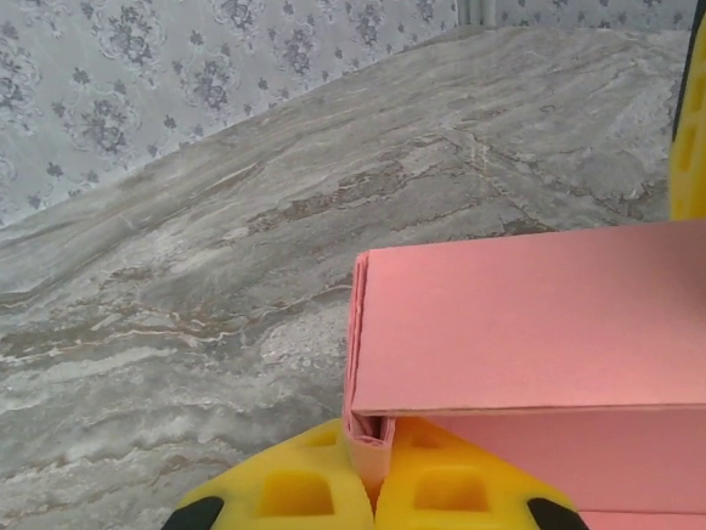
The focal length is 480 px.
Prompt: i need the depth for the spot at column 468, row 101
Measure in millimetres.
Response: approximately 430 mm

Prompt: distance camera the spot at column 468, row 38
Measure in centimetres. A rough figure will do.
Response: approximately 61 cm

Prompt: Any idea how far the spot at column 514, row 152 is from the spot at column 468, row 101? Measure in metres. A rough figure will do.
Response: approximately 0.12 m

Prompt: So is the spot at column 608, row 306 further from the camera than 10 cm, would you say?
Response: no

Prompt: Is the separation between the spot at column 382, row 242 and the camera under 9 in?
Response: no

